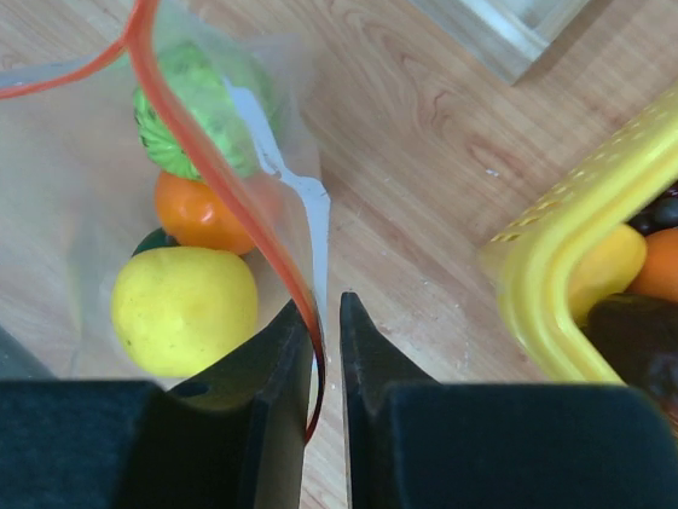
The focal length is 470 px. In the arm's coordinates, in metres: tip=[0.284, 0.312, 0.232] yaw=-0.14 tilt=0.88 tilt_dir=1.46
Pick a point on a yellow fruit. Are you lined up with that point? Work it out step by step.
Yellow fruit: at (185, 302)
Spot straight below the gripper: (349, 271)
Error right in the picture ≈ -0.078 m
Error up in the picture ≈ -0.010 m
Picture right, in the arm's axes = (cos(yaw), sin(yaw)) = (cos(-0.14), sin(-0.14)) = (0.990, -0.140)
Picture up, in the arm's axes = (-sin(yaw), cos(yaw)) = (0.140, 0.990)
Move = error right × picture right + error up × picture up = -0.078 × (0.990, -0.140) + (-0.010) × (0.140, 0.990) = (-0.079, 0.001) m
Target = tip + move = (0.284, 0.312) + (-0.079, 0.001) = (0.205, 0.313) m
Length of the move = √((-0.079)² + 0.001²) = 0.079 m
Lined up (within 0.02 m)? 0.079 ≥ 0.02, so no
